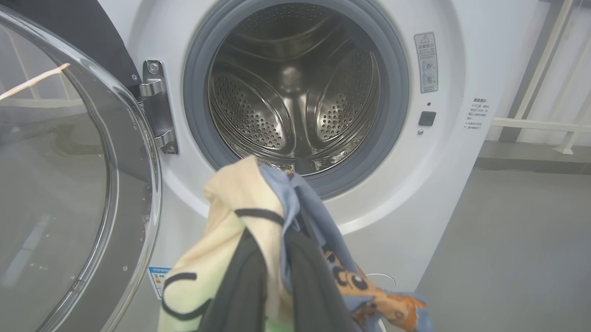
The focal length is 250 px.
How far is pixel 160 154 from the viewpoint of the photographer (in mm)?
399

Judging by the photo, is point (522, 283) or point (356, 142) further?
point (522, 283)

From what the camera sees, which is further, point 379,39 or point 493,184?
point 493,184

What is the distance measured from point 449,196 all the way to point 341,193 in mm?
187

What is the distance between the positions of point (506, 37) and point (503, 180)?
3.671 feet

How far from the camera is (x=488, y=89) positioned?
358mm

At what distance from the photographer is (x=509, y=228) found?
892 mm

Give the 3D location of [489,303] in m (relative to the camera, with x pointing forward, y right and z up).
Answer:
(0.638, 0.484, -0.345)

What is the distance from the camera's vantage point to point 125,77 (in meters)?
0.280

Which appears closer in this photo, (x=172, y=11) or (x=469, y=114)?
(x=172, y=11)

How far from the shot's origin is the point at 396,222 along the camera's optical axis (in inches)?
18.57

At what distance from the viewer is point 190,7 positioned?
0.304m

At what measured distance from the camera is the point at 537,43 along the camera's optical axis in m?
1.118

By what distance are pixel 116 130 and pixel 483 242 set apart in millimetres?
1015

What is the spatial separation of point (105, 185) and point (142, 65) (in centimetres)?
17.4

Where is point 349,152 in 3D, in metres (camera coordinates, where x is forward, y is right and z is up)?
(0.472, 0.100, 0.026)

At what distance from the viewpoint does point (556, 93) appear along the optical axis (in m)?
1.221
